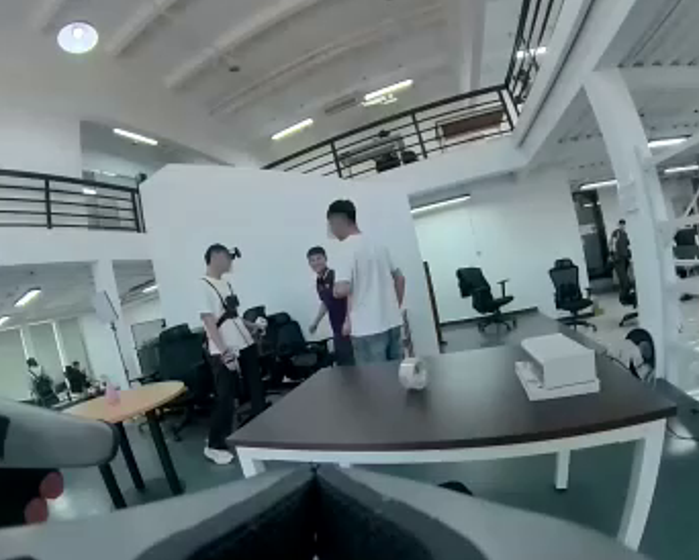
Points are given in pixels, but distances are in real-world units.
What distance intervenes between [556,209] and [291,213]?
16.094 ft

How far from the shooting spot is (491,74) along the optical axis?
21.098 feet

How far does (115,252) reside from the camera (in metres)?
3.847

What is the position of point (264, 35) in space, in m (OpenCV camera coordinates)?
(-1.548, -4.917, 5.253)

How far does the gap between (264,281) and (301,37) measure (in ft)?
17.546

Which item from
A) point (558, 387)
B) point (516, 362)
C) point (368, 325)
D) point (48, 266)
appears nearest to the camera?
point (558, 387)

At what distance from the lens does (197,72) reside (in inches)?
219.46

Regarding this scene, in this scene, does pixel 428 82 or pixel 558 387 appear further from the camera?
pixel 428 82

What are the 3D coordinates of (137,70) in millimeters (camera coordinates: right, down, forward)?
(-4149, -4452, 4919)

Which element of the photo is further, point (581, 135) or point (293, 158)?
point (293, 158)

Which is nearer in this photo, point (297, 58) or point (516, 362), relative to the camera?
point (516, 362)

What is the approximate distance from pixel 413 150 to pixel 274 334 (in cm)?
411.3

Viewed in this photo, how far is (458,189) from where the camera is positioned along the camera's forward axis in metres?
5.815

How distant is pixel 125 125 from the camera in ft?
15.504

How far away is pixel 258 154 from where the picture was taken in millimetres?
8641

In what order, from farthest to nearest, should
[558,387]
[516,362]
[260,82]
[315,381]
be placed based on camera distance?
[260,82] > [315,381] > [516,362] > [558,387]

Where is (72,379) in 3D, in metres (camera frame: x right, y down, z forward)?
(-7.503, 2.523, 6.168)

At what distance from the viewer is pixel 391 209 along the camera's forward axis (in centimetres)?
344.9

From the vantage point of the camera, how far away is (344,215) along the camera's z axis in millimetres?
2170

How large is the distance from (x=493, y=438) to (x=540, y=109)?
3.943 meters

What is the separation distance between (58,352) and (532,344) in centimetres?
1022.5

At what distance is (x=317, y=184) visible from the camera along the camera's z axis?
143.62 inches

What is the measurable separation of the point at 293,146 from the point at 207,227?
5259mm
